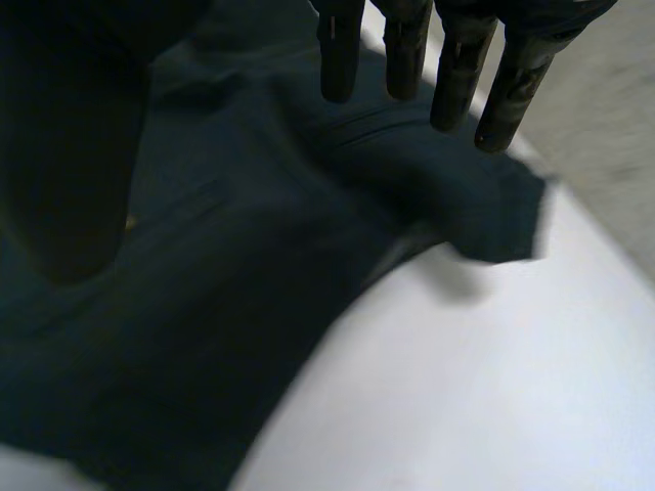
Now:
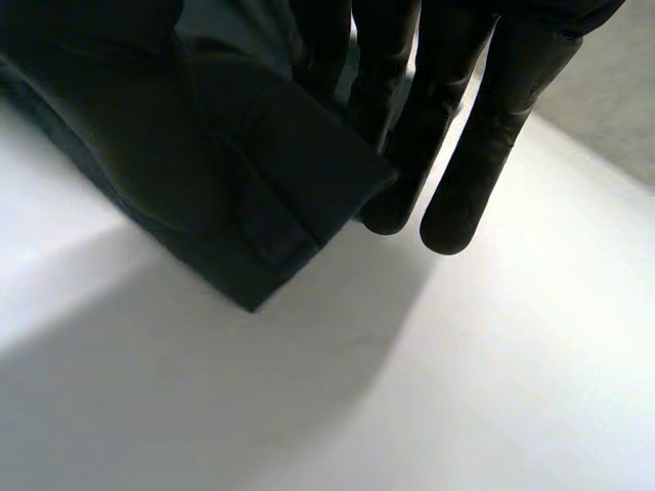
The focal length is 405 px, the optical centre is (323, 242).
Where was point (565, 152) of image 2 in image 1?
[645, 311]
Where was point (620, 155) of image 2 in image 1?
out of view
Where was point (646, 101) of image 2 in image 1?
out of view
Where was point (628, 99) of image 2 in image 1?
out of view
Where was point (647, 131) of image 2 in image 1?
out of view
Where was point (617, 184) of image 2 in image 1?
out of view
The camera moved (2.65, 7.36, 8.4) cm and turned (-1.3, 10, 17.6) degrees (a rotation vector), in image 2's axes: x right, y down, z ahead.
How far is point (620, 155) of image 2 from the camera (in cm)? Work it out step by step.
In image 1: out of view, so can't triangulate
Depth by eye: about 53.0 cm
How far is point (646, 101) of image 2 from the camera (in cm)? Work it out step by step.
In image 1: out of view, so can't triangulate
Depth by eye: about 49.5 cm
